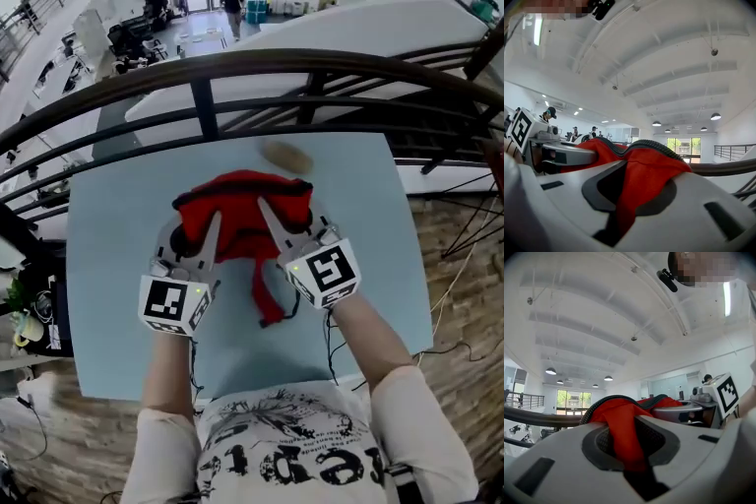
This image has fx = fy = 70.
Tell me the distance from the viewpoint to the spot at pixel x=569, y=363.
A) 411 centimetres B) 226 centimetres
=> A
Is the spot at pixel x=608, y=342 farther from the camera than the spot at pixel x=678, y=359?
A) Yes B) No
=> A
If I drew a straight line from the spot at pixel x=608, y=342 to the spot at pixel x=678, y=359, how long would it be?
A) 315 centimetres B) 601 centimetres
=> A
How far away does the spot at pixel x=621, y=322 sit from the point where this was shot?
A) 354 centimetres B) 786 centimetres C) 238 centimetres D) 528 centimetres
=> C
What's the range from the camera to the spot at pixel x=565, y=365?
A) 223 centimetres B) 444 centimetres
=> B
